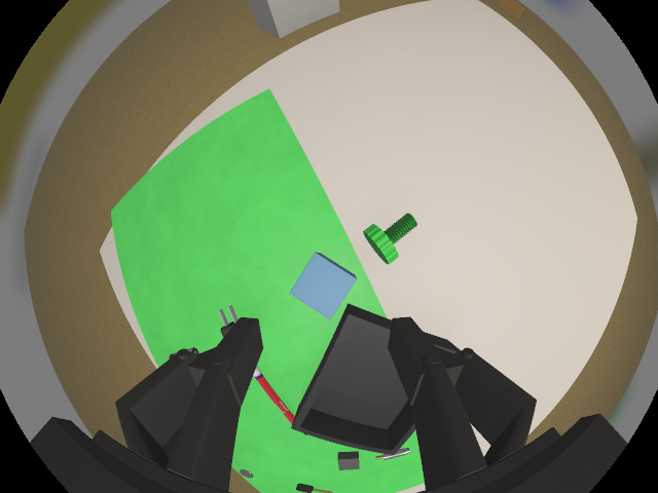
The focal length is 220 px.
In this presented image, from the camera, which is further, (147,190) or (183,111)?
(183,111)

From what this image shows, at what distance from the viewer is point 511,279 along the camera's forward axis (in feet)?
0.67

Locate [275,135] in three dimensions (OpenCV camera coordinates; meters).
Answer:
(-0.062, -0.129, 0.230)

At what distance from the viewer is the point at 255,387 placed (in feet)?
0.72

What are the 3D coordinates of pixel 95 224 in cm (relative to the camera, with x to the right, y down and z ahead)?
(-170.8, -16.1, 97.6)

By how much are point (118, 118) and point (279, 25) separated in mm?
1456

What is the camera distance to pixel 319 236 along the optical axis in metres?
0.22

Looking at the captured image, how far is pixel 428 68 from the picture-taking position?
0.728 ft

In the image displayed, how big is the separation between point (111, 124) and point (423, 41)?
2236 millimetres

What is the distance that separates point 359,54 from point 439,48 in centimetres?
14.0

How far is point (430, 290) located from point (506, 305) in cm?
11.4

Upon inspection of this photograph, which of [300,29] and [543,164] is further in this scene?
[300,29]

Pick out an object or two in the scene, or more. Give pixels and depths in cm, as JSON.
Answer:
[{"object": "coin", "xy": [246, 473], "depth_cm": 21.4}, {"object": "plug", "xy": [399, 453], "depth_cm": 19.4}, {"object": "bolt", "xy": [392, 233], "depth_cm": 19.2}, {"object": "block", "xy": [323, 285], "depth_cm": 17.9}, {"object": "pencil", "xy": [273, 395], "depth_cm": 21.0}, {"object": "tray", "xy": [360, 388], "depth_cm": 20.9}]

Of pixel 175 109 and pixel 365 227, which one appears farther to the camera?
pixel 175 109

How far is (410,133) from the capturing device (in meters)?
0.22

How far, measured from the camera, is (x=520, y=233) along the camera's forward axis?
0.21m

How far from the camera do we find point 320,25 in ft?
2.98

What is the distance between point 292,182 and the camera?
0.23 metres
